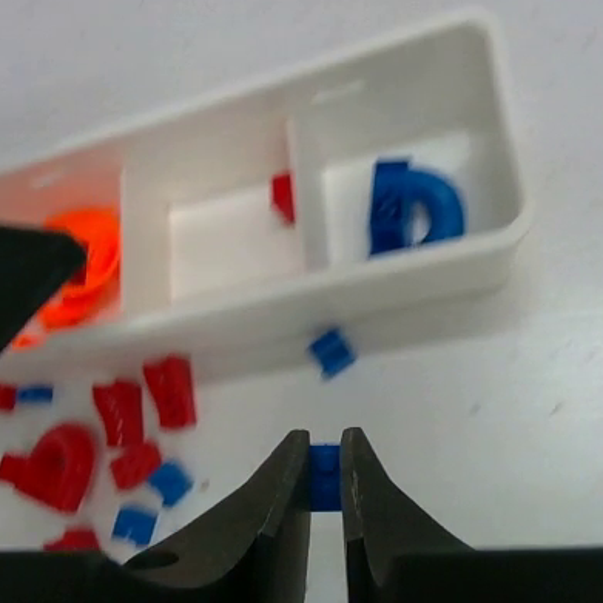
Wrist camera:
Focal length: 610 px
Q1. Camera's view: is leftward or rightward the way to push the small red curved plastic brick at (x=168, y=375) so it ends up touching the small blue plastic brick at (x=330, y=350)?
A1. Rightward.

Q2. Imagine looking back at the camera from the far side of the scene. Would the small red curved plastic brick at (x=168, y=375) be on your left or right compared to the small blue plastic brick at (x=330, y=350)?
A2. Right.

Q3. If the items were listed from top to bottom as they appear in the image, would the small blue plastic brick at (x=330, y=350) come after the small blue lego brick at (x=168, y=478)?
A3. No.

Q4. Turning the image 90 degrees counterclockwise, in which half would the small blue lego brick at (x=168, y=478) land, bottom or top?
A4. Bottom.

